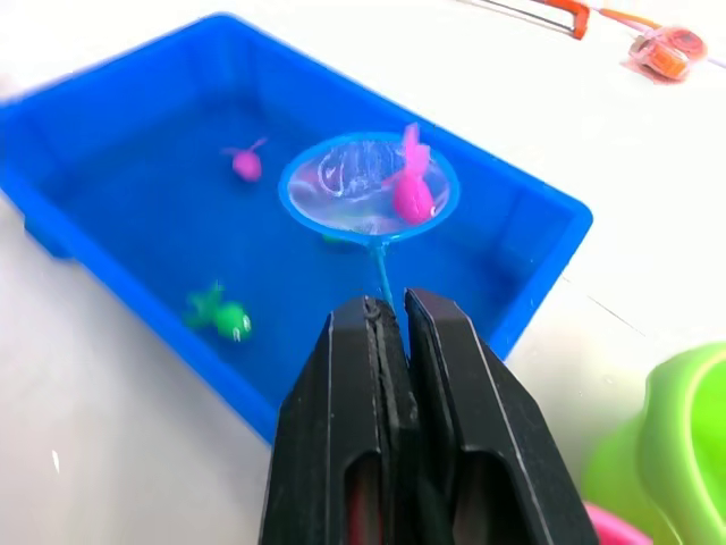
the depth at the spot at (x=558, y=226) in meters?

0.25 m

What's the camera depth reading for the pink fish at (x=411, y=195) in meters?

0.20 m

quick check: the spot at (x=520, y=100) or the spot at (x=489, y=354) closer to cam?

the spot at (x=489, y=354)

Depth estimate for the spot at (x=399, y=340), please. (in meters)

0.08 m

Is the spot at (x=496, y=257) nearer to the camera than the spot at (x=551, y=257), or the other way round?

the spot at (x=551, y=257)

Where along the depth axis is the spot at (x=11, y=236), counting from the camera in meters?

0.26 m

Please compute the straight-line distance between the pink fish at (x=411, y=195) and the spot at (x=496, y=257). (in meters)

0.10 m

